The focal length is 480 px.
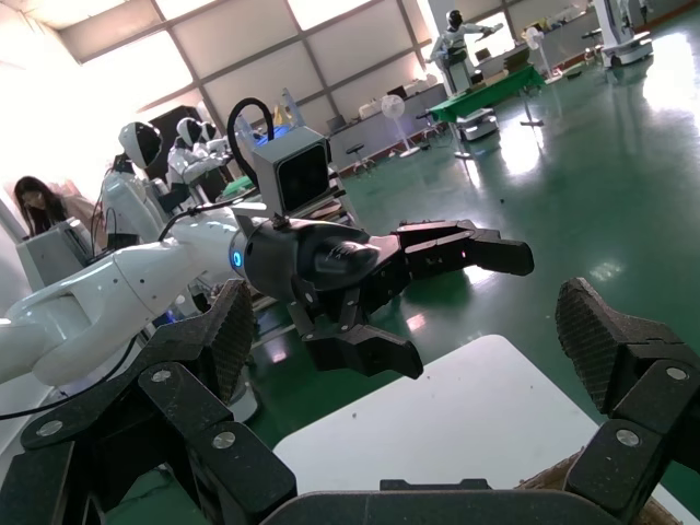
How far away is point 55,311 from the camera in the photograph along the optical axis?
1.747 feet

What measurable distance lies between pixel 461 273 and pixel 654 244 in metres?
1.15

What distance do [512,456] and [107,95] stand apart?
8039 mm

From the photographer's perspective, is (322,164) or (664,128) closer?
(322,164)

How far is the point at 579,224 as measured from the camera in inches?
120.85

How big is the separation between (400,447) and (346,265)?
0.69 meters

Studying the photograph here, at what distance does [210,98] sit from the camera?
298.17 inches

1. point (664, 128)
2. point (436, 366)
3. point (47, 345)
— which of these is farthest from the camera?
point (664, 128)

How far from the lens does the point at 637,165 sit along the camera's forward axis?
11.329ft

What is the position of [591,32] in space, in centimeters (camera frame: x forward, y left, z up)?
(764.0, -396.0, 378.2)

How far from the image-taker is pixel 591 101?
220.28 inches

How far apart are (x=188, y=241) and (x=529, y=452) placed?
628mm

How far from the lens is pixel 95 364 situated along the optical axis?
21.67 inches

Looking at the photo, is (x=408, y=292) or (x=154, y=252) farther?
(x=408, y=292)

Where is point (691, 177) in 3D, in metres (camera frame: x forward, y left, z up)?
(2.947, -2.193, 0.544)

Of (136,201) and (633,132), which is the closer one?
(136,201)

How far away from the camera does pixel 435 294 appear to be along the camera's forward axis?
309.4cm

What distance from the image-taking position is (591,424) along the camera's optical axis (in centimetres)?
76.0

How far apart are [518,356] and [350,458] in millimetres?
409

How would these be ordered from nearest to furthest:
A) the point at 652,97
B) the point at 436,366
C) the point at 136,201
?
the point at 436,366, the point at 136,201, the point at 652,97

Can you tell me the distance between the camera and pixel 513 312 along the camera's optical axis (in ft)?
8.36

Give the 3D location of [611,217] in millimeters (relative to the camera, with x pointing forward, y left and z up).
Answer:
(2954, -1667, 289)

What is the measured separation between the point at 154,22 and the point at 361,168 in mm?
3747
